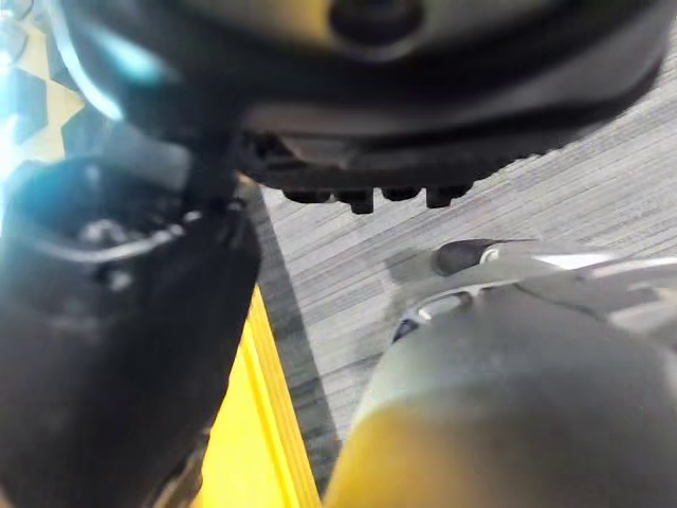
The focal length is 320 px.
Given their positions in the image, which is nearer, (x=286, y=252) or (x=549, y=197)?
(x=549, y=197)

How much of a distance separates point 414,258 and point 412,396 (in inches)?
21.29

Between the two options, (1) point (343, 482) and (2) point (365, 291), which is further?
(2) point (365, 291)

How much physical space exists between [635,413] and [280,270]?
0.679 m

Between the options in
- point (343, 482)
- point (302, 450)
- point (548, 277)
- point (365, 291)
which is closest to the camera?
point (343, 482)

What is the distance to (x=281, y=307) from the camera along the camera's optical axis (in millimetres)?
717

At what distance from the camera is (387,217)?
2.113 feet

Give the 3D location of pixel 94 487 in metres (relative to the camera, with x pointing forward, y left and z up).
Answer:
(0.040, 0.033, -0.029)

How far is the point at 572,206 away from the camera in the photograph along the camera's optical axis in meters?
0.541

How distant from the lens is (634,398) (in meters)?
0.086

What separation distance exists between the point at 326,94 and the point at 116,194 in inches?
1.17

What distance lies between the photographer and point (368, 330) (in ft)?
2.123

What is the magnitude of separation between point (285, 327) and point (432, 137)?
0.697 m

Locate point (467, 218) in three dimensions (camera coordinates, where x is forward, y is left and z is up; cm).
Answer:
(59.3, -22.2, 8.0)

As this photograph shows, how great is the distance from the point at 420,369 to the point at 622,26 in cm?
9.4

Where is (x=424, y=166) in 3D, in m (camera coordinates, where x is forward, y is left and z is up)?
(0.065, -0.016, 0.019)

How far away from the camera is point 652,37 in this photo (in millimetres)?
47

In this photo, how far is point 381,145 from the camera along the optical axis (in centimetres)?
5.3

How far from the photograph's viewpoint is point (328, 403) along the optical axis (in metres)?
0.671

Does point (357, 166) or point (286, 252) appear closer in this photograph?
point (357, 166)

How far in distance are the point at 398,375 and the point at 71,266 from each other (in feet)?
0.325

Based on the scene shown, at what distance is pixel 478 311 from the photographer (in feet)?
0.423

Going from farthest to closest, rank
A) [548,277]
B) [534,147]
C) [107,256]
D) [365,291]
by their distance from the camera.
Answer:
[365,291] > [548,277] > [534,147] > [107,256]
